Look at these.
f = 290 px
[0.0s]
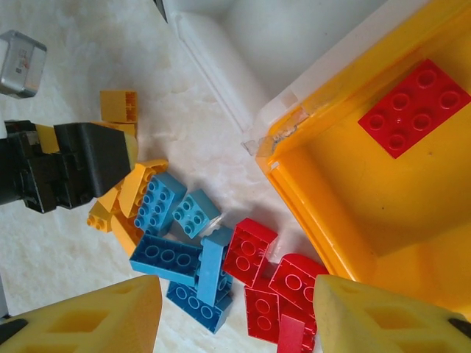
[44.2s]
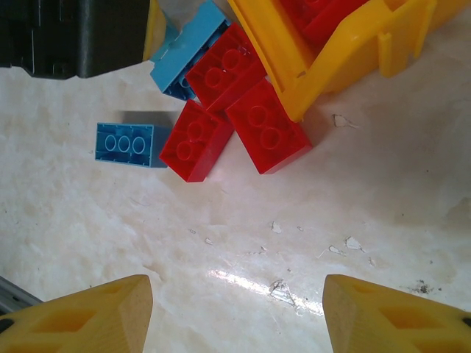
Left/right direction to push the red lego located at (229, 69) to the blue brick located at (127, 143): left.
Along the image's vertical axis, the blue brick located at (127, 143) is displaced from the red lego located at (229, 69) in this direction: down.
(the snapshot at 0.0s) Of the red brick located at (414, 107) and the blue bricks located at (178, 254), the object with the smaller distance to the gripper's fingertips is the red brick.
